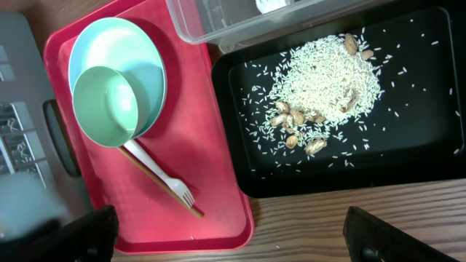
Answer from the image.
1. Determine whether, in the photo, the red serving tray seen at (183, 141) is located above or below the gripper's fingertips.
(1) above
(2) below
1
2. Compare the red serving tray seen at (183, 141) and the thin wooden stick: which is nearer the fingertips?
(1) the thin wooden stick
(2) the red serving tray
2
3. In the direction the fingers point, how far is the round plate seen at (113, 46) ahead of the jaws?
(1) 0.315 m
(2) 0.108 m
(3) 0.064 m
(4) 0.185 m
1
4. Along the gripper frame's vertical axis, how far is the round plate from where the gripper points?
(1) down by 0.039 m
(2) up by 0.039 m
2
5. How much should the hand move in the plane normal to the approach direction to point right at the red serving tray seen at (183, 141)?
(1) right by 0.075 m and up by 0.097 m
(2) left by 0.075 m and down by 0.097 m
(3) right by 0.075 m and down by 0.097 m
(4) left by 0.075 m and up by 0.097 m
2
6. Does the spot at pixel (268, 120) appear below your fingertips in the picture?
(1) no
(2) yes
1
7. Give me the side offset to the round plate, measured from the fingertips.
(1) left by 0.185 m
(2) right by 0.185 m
1
